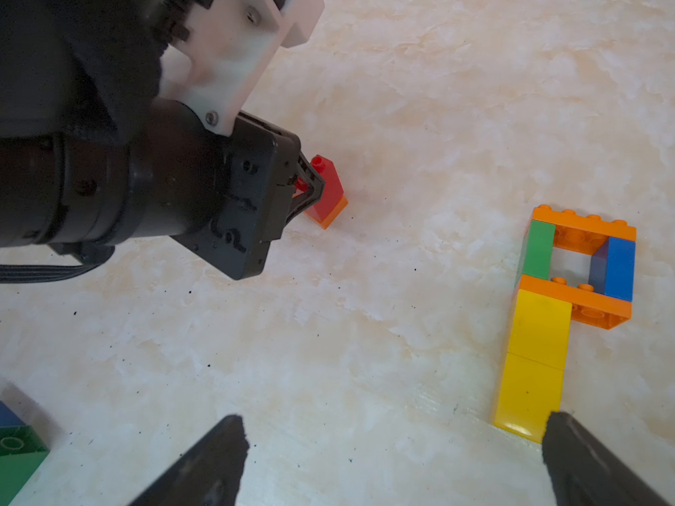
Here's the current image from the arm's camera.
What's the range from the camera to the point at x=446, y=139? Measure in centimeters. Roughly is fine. 30 cm
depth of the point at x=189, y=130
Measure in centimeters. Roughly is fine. 14 cm
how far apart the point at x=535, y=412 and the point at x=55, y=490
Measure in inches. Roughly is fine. 13 in
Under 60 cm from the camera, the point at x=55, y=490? yes
